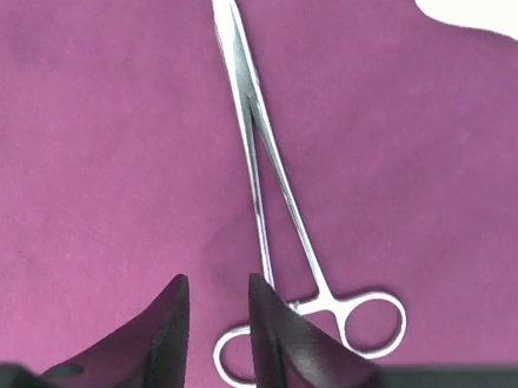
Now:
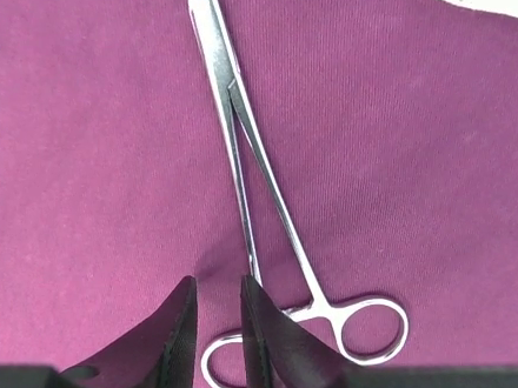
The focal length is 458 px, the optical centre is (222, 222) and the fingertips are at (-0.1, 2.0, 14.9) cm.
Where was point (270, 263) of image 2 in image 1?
[281, 259]
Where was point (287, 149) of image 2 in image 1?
[302, 151]
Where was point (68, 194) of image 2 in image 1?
[108, 195]
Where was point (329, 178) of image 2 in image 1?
[339, 176]
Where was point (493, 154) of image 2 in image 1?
[486, 154]
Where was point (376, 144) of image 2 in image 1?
[381, 145]
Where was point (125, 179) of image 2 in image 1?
[159, 180]
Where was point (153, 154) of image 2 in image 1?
[185, 157]
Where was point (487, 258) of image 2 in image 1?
[486, 250]
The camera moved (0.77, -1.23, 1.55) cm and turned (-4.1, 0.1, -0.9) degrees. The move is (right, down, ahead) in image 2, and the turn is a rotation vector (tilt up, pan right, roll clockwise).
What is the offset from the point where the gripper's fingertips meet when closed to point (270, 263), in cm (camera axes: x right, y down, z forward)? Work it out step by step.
Same point in image 1: (281, 259)
Lens distortion: small
With the camera's turn undone = (281, 259) rotated by (4.1, -0.1, 0.9) degrees = (280, 227)
Shift in y = 227 − 263 = -36 px
Pixels from centre = 227 − 222 = 5 px
Depth = (focal length × move down − pixels from centre × move ahead) ÷ shift = (458 × (-1.23) − 5 × 1.55) ÷ (-36) = (-563.34 − 7.75) ÷ (-36) = -571.09 ÷ (-36) = 15.9 cm
Right of the camera = (x − centre x) × depth ÷ focal length = (270 − 222) × 15.9 ÷ 458 = 1.7 cm
Down from the camera = (y − centre y) × depth ÷ focal length = (263 − 222) × 15.9 ÷ 458 = 1.4 cm
From the fingertips = (right, down, depth) − fingertips = (1.7, 1.4, 15.9) − (-0.1, 2.0, 14.9) = (1.8, -0.6, 1.0) cm
Between the fingers? maybe
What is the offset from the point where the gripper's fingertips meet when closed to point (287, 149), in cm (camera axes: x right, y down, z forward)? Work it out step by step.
Same point in image 1: (302, 151)
Lens distortion: small
With the camera's turn undone = (302, 151) rotated by (4.1, -0.1, 0.9) degrees = (304, 118)
Shift in y = 118 − 149 = -31 px
Pixels from centre = 118 − 222 = -104 px
Depth = (focal length × move down − pixels from centre × move ahead) ÷ shift = (458 × (-1.23) − (-104) × 1.55) ÷ (-31) = (-563.34 − (-161.2)) ÷ (-31) = -402.14 ÷ (-31) = 13.0 cm
Right of the camera = (x − centre x) × depth ÷ focal length = (287 − 222) × 13.0 ÷ 458 = 1.8 cm
Down from the camera = (y − centre y) × depth ÷ focal length = (149 − 222) × 13.0 ÷ 458 = -2.1 cm
From the fingertips = (right, down, depth) − fingertips = (1.8, -2.1, 13.0) − (-0.1, 2.0, 14.9) = (1.9, -4.1, -1.9) cm
Between the fingers? no
